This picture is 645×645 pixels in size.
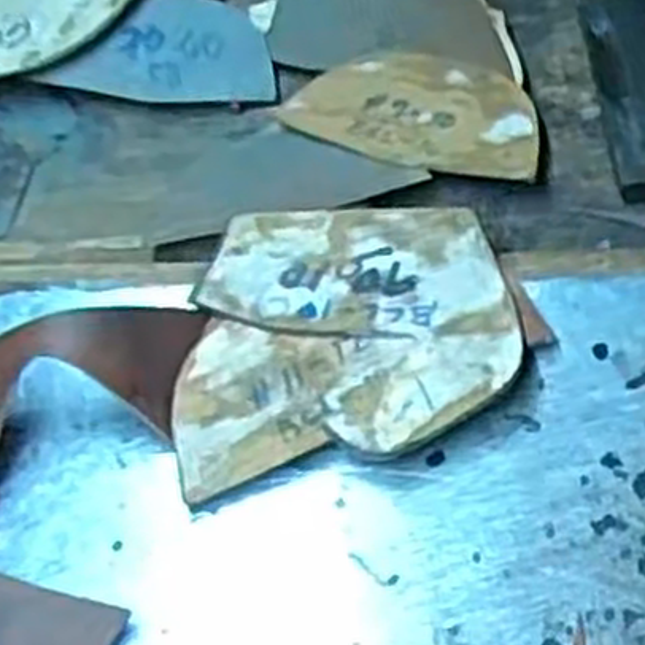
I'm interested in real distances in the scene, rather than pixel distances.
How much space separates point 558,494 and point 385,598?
0.08 metres

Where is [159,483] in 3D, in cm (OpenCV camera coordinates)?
(-6.5, 6.5, 49.2)

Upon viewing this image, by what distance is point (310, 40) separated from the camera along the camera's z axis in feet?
2.15

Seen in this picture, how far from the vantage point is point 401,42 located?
64.5 centimetres

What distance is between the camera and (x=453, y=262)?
50.9cm

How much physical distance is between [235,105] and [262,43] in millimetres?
42

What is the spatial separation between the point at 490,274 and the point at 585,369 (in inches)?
2.28

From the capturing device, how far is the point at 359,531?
46.4 cm

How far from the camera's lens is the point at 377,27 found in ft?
2.15

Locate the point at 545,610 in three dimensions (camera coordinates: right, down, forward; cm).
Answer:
(8.3, 10.6, 43.4)

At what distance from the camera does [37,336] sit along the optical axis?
496 millimetres

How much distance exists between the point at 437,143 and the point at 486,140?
25mm

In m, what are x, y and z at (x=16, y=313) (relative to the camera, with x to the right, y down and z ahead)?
(-0.137, -0.004, 0.554)

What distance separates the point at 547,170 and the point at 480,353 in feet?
0.48

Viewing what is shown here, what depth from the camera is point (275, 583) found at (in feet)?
1.50

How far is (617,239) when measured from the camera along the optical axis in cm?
55.8

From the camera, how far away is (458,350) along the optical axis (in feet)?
1.58

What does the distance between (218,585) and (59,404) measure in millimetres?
117
